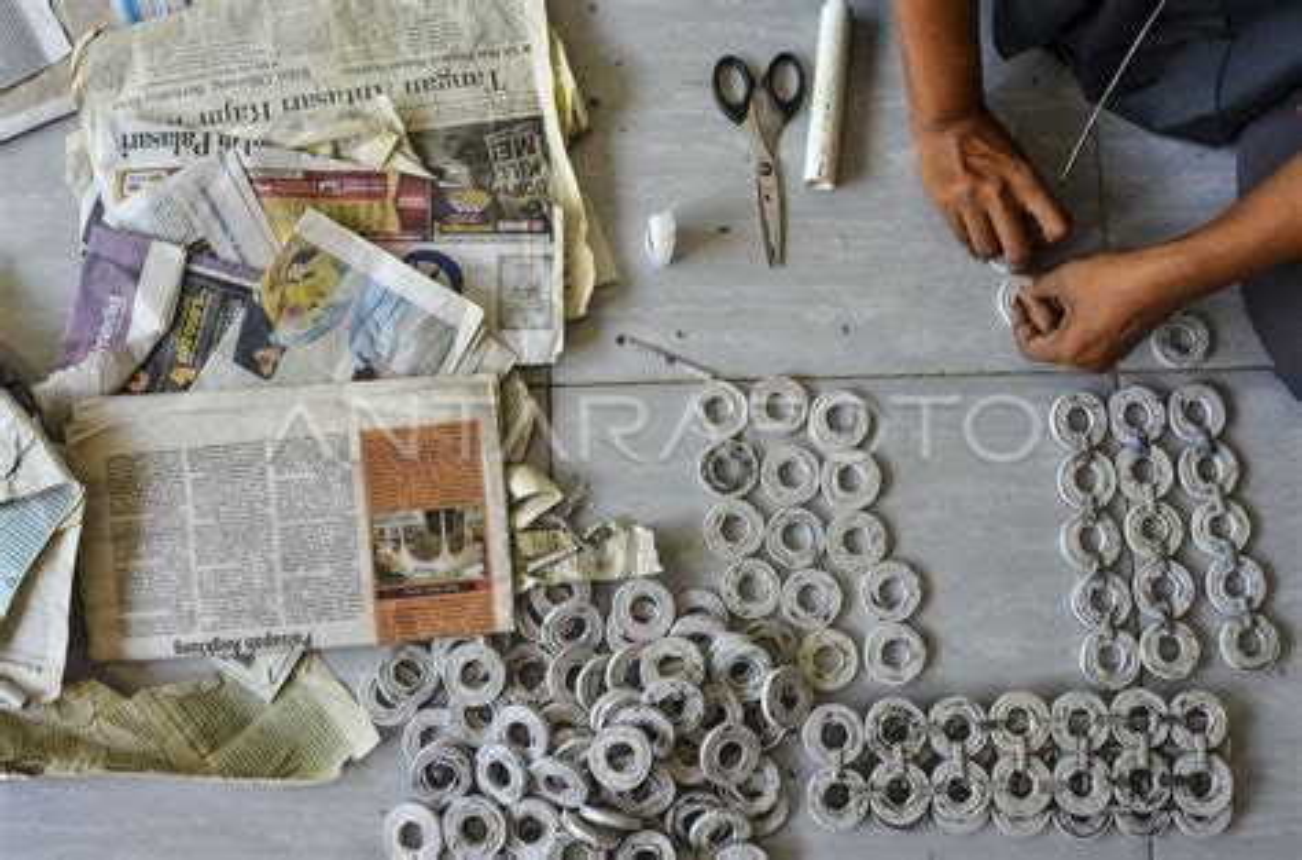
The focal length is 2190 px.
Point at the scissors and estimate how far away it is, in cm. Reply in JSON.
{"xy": [762, 130], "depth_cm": 182.5}
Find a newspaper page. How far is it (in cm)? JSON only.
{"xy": [295, 520], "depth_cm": 175.0}
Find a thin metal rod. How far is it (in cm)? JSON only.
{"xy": [666, 358], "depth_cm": 179.8}
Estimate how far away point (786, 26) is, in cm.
184.7
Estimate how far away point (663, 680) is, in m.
1.712
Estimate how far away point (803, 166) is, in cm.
182.2
